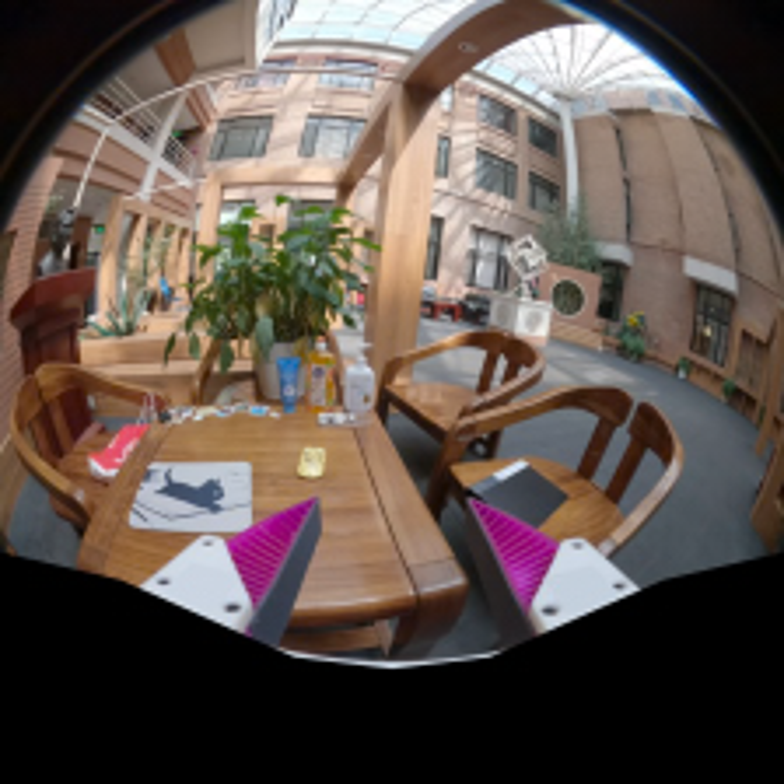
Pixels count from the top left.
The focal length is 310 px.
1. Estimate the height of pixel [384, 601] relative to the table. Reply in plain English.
Its height is 0.0 in.
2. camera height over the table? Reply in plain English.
It's 15.6 in up.
